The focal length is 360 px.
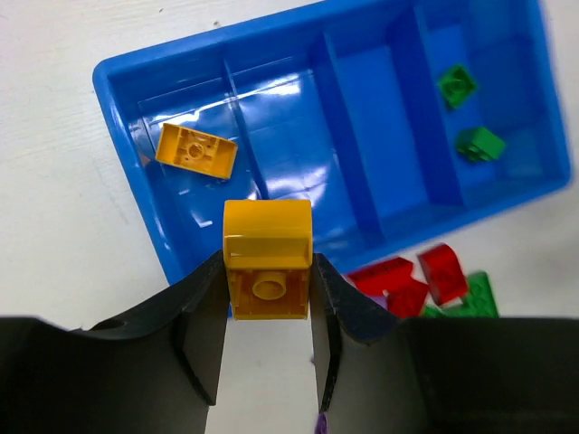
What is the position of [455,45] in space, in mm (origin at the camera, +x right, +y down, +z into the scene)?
(175, -177, 355)

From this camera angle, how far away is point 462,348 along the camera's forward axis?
0.032 meters

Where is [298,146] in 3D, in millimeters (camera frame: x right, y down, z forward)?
(15, -71, 339)

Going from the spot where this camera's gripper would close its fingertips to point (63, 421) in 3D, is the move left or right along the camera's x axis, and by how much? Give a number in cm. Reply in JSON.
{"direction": "left", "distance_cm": 2.1}

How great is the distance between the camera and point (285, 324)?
363 millimetres

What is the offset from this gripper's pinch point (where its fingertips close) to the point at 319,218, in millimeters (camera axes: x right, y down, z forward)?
(42, -19, 202)

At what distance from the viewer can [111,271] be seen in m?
0.328

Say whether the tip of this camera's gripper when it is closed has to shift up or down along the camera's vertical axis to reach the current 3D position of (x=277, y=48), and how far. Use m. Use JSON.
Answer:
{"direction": "up", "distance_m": 0.155}

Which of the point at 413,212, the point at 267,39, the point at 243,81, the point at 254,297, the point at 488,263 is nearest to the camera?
the point at 254,297

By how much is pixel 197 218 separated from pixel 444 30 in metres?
0.307

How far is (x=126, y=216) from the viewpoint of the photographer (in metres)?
0.325

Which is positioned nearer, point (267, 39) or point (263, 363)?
point (267, 39)

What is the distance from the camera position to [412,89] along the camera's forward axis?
0.331 metres

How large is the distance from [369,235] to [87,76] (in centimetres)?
28.5

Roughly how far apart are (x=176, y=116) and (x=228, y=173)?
0.074m

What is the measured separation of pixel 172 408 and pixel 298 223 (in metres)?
0.073

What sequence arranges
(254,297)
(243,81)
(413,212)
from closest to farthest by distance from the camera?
(254,297), (243,81), (413,212)

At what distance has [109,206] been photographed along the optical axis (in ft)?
1.053

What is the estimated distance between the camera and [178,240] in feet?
0.938

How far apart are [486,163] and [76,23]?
0.414 metres

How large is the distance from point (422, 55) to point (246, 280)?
264mm

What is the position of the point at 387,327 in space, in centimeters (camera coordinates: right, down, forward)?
(2.2, 2.2, 7.3)

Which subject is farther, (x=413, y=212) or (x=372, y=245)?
(x=413, y=212)

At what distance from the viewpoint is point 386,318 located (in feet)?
0.260

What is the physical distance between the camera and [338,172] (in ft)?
1.145

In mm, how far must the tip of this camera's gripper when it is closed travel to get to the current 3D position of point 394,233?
186
